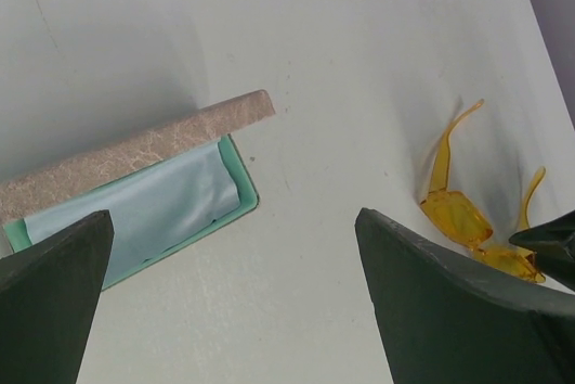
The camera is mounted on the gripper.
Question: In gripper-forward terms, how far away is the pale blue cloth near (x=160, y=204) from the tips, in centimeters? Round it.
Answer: 8 centimeters

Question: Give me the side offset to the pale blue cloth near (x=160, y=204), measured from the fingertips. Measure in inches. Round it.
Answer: 2 inches to the left

